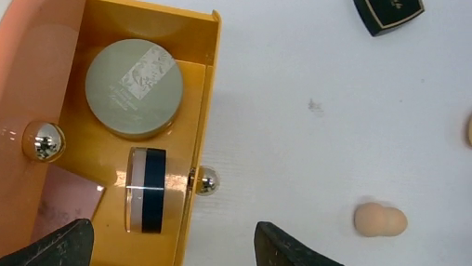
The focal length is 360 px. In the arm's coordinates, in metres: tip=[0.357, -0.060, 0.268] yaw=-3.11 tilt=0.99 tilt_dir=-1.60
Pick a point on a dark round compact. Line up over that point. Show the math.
Dark round compact: pixel (146, 190)
Going straight down, the gripper lands at: (165, 226)
Offset right in the image ≈ -0.012 m
Offset up in the image ≈ 0.023 m
Image right, in the arm's axes = (cos(yaw), sin(yaw)) = (cos(-3.11), sin(-3.11)) = (-1.000, -0.032)
Image up, in the arm's axes = (-sin(yaw), cos(yaw)) = (0.032, -1.000)
Move = offset right × image right + offset up × image up = -0.012 × (-1.000, -0.032) + 0.023 × (0.032, -1.000) = (0.013, -0.023) m
Target = tip + move = (0.357, -0.060) + (0.013, -0.023) = (0.370, -0.083) m
Distance to move = √(0.013² + (-0.023)²) = 0.026 m
Lined up to begin with (within 0.02 m)? 0.026 ≥ 0.02, so no
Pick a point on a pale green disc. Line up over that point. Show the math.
Pale green disc: pixel (133, 87)
Going straight down, the gripper lands at: (165, 226)
Offset right in the image ≈ -0.025 m
Offset up in the image ≈ 0.105 m
Image right, in the arm's axes = (cos(yaw), sin(yaw)) = (cos(-3.11), sin(-3.11)) = (-1.000, -0.032)
Image up, in the arm's axes = (-sin(yaw), cos(yaw)) = (0.032, -1.000)
Move = offset right × image right + offset up × image up = -0.025 × (-1.000, -0.032) + 0.105 × (0.032, -1.000) = (0.028, -0.104) m
Target = tip + move = (0.357, -0.060) + (0.028, -0.104) = (0.385, -0.164) m
Distance to move = √(0.028² + (-0.104)²) = 0.108 m
Lined up to begin with (within 0.02 m)? 0.108 ≥ 0.02, so no
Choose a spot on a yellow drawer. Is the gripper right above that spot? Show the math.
Yellow drawer: pixel (190, 97)
Going straight down, the gripper lands at: (165, 226)
Offset right in the image ≈ 0.022 m
Offset up in the image ≈ 0.108 m
Image right, in the arm's axes = (cos(yaw), sin(yaw)) = (cos(-3.11), sin(-3.11)) = (-1.000, -0.032)
Image up, in the arm's axes = (-sin(yaw), cos(yaw)) = (0.032, -1.000)
Move = offset right × image right + offset up × image up = 0.022 × (-1.000, -0.032) + 0.108 × (0.032, -1.000) = (-0.019, -0.109) m
Target = tip + move = (0.357, -0.060) + (-0.019, -0.109) = (0.338, -0.169) m
Distance to move = √((-0.019)² + (-0.109)²) = 0.111 m
Lined up (within 0.02 m)? 0.111 ≥ 0.02, so no
